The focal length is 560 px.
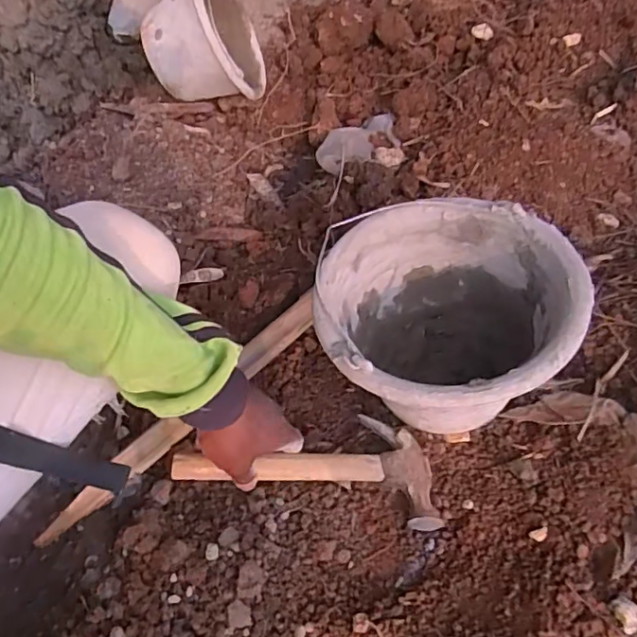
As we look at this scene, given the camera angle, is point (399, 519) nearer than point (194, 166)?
Yes

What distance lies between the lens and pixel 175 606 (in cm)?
49.2

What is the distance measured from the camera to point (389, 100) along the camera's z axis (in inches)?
43.56

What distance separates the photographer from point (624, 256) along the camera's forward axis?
77.0 centimetres

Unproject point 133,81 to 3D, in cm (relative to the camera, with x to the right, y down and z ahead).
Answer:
(-38.7, -49.6, 117.8)

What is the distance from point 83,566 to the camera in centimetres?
53.7

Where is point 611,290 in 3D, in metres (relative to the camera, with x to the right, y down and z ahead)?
(0.371, -0.036, 0.715)

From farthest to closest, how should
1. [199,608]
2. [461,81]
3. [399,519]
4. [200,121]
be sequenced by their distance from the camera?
1. [200,121]
2. [461,81]
3. [399,519]
4. [199,608]

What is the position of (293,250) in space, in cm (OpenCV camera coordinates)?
(-3.8, -10.5, 86.5)

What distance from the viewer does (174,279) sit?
1.581 feet

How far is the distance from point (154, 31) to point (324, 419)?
0.81 m

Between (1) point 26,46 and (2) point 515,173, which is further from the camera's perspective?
(1) point 26,46

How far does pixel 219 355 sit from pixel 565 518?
0.36m

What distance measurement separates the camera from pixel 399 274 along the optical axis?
2.167 ft

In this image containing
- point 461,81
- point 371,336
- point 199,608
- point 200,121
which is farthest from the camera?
point 200,121

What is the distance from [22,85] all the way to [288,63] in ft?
1.75

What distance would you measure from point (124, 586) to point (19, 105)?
3.271ft

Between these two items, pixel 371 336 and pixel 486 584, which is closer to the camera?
pixel 486 584

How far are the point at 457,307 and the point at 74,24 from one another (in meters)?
1.01

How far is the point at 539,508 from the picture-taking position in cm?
53.7

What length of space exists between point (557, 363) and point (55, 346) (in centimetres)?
38.1

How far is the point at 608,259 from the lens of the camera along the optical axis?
74.8cm

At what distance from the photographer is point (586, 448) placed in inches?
22.26
